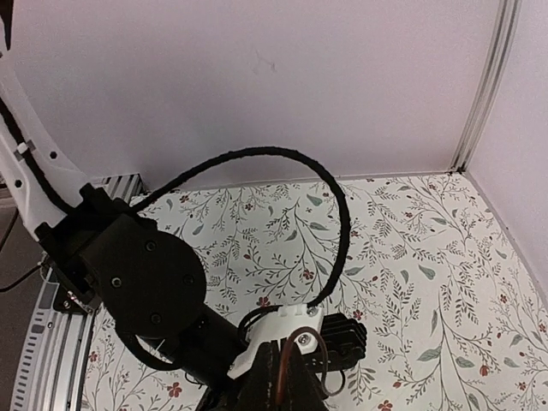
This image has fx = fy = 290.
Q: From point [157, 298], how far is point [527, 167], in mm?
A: 592 millimeters.
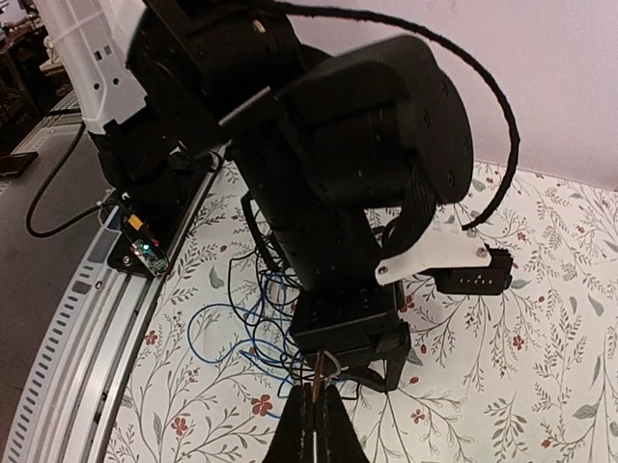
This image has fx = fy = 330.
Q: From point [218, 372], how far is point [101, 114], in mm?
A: 251 millimeters.
